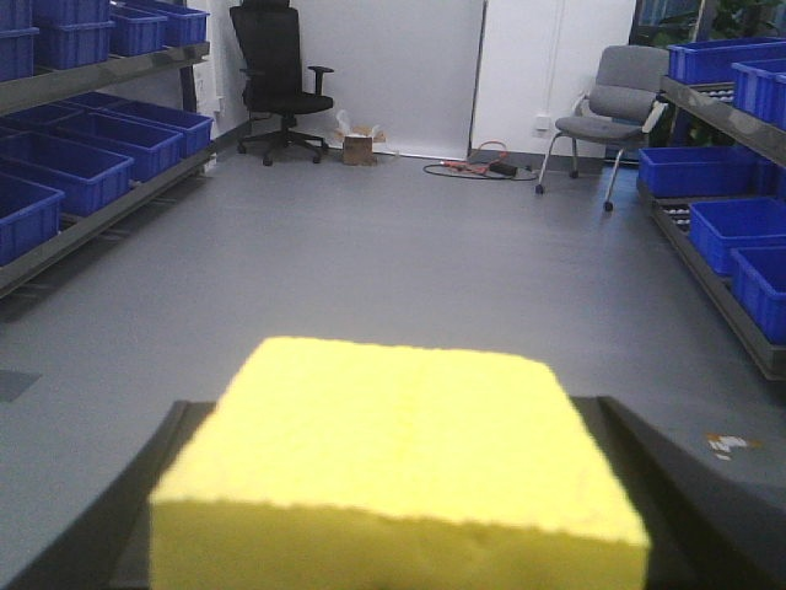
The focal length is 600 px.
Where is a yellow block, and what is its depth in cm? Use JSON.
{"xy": [400, 473], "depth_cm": 7.7}
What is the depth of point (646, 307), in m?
2.270
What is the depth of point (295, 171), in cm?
390.0
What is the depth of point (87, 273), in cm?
241.4
